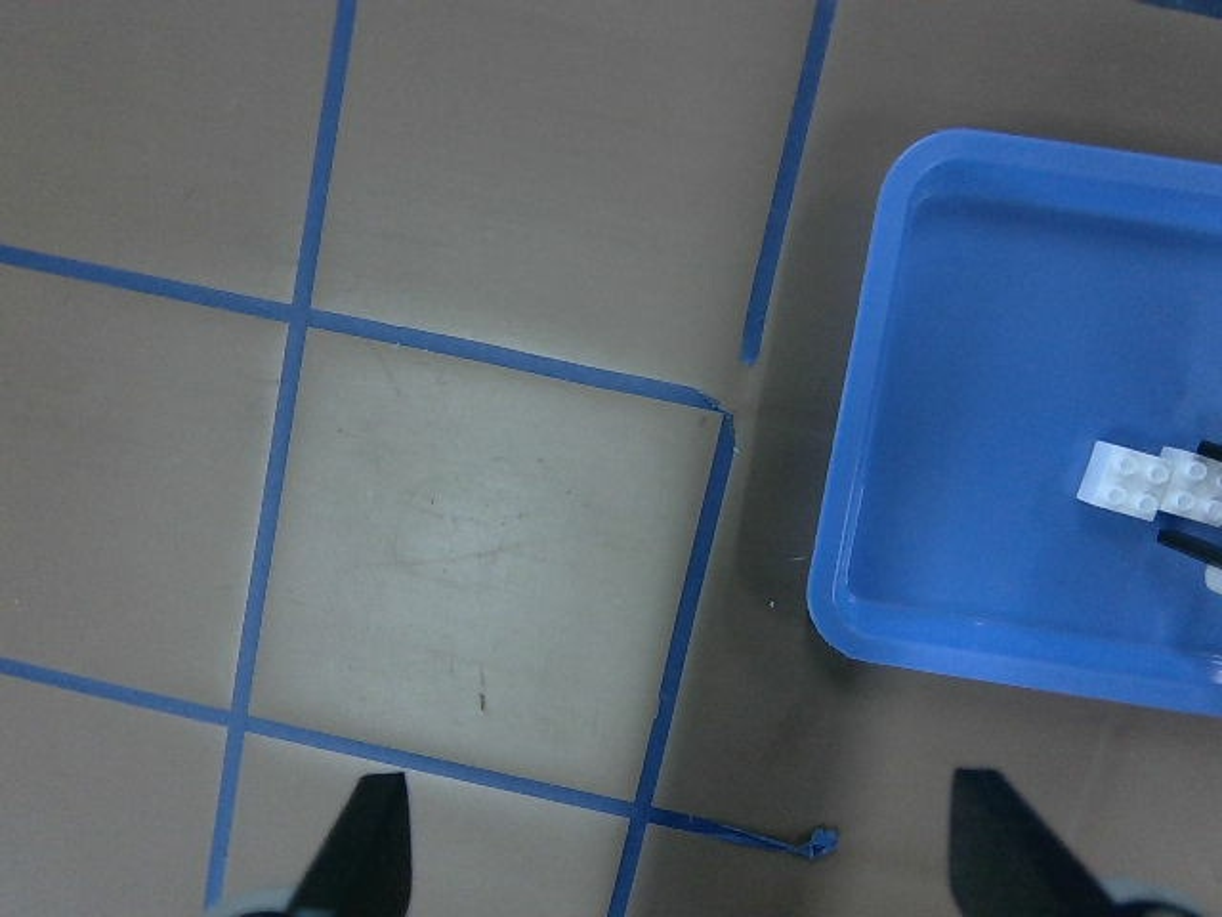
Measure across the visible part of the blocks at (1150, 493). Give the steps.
Actual span ≈ 3.3 cm
Edge pixels: (1148, 520), (1153, 456)
Span in the image = sqrt((1153 - 1148)^2 + (520 - 456)^2) = 64 px
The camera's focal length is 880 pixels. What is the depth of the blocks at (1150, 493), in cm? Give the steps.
Depth = focal length * actual span / span in the image = 880 * 3.3 / 64 = 45.4 cm
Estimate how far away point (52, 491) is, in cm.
50.4
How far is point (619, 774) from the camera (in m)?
0.506
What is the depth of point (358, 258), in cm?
47.5
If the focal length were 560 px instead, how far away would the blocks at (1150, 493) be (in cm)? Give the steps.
Depth = focal length * actual span / span in the image = 560 * 3.3 / 64 = 28.9 cm
